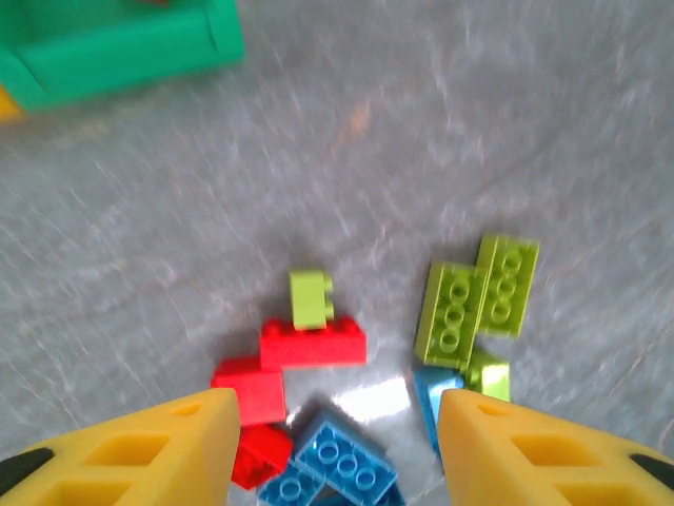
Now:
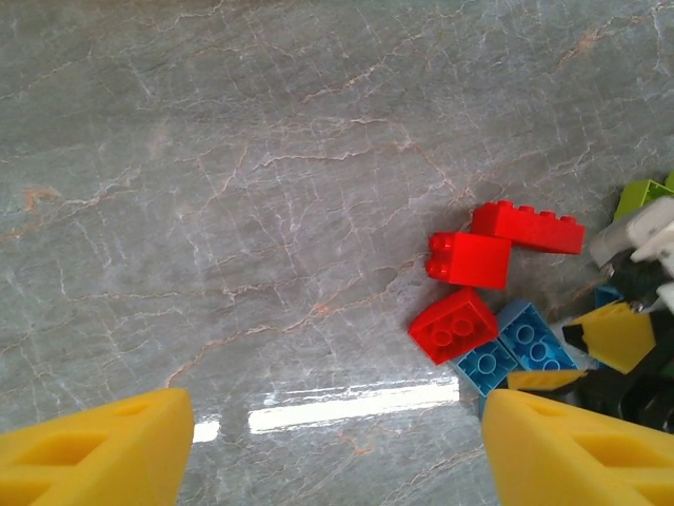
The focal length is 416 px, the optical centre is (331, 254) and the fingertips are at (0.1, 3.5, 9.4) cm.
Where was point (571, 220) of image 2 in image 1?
[353, 330]
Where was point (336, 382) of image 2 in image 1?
out of view
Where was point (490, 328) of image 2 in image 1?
[272, 467]
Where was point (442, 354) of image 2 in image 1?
[246, 484]
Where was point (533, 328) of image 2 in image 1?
[336, 444]
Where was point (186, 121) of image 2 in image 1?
out of view
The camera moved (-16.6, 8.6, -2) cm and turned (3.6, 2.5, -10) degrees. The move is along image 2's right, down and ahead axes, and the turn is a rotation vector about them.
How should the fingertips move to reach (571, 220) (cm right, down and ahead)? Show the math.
Same point in image 1: (353, 330)
Lens distortion: small
Without the rotation = (353, 330) rotated by (-3.6, -2.5, 10) degrees = (319, 358)
Parallax in x = 319 - 571 = -252 px
Pixels from centre = 319 - 331 = -12 px
Depth = (focal length * move right - pixels from centre * move ahead) / parallax = (416 * (-16.6) - (-12) * (-2)) / (-252) = (-6905.6 - 24) / (-252) = -6929.6 / (-252) = 27.5 cm
Right of the camera = (x - centre x) * depth / focal length = (571 - 331) * 27.5 / 416 = 15.9 cm
Down from the camera = (y - centre y) * depth / focal length = (220 - 254) * 27.5 / 416 = -2.2 cm
From the fingertips = (right, down, depth) - fingertips = (15.9, -2.2, 27.5) - (0.1, 3.5, 9.4) = (15.8, -5.7, 18.1) cm
Is that point where the fingertips would close? no
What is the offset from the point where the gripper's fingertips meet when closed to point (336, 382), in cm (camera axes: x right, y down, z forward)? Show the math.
Same point in image 1: out of view, so can't triangulate
Depth by eye: about 27.6 cm
Right of the camera = (x - centre x) * depth / focal length = (336 - 331) * 27.6 / 416 = 0.3 cm
Down from the camera = (y - centre y) * depth / focal length = (382 - 254) * 27.6 / 416 = 8.5 cm
From the fingertips = (right, down, depth) - fingertips = (0.3, 8.5, 27.6) - (0.1, 3.5, 9.4) = (0.2, 5.0, 18.2) cm
Is that point where the fingertips would close? no
